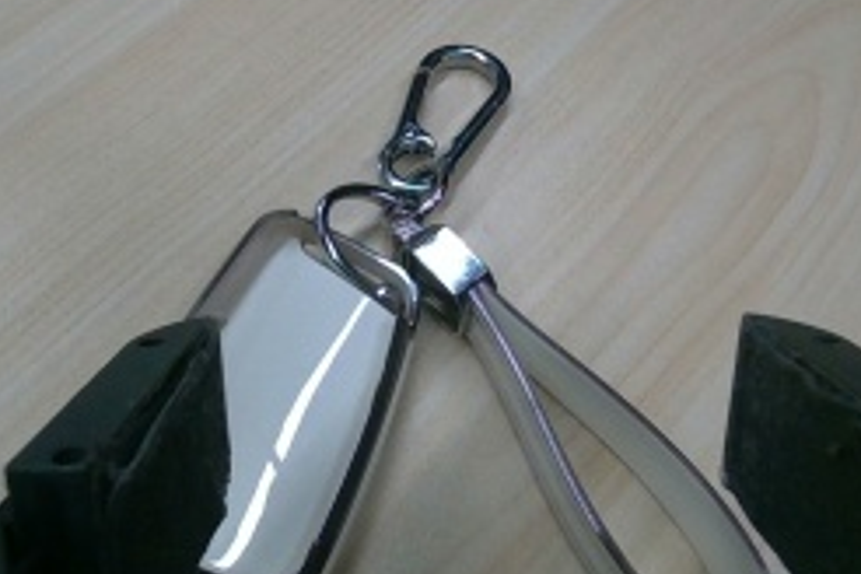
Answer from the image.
Input: Set the gripper width for the carabiner clip at pixel x=411, y=145: how wide is it?
[A] 5.1 inches
[B] 0.7 inches
[C] 2.6 inches
[D] 1.4 inches
Output: [B]
Input: the depth at the carabiner clip at pixel x=411, y=145?
[A] 6.5 inches
[B] 15.5 inches
[C] 10.0 inches
[D] 4.2 inches
Output: [A]
